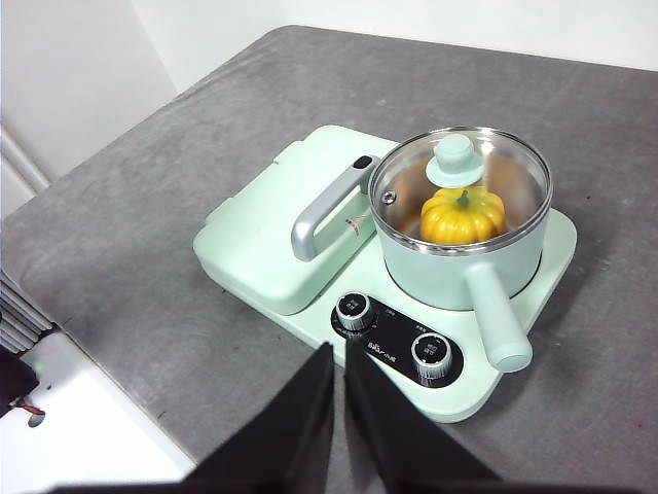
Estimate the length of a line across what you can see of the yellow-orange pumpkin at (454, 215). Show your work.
Physical span ≈ 7.8 cm
Opposite edges: (421, 215), (505, 215)
Apparent span = 505 - 421 = 84 px
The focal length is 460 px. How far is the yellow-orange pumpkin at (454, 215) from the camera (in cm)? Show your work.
Distance from the camera = focal length · physical span / apparent span = 460 · 7.8 / 84 = 42.7 cm
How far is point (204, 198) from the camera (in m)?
0.72
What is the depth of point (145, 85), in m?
1.55
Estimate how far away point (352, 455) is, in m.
0.11
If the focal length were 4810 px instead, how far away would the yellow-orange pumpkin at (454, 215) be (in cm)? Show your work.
Distance from the camera = focal length · physical span / apparent span = 4810 · 7.8 / 84 = 446.6 cm
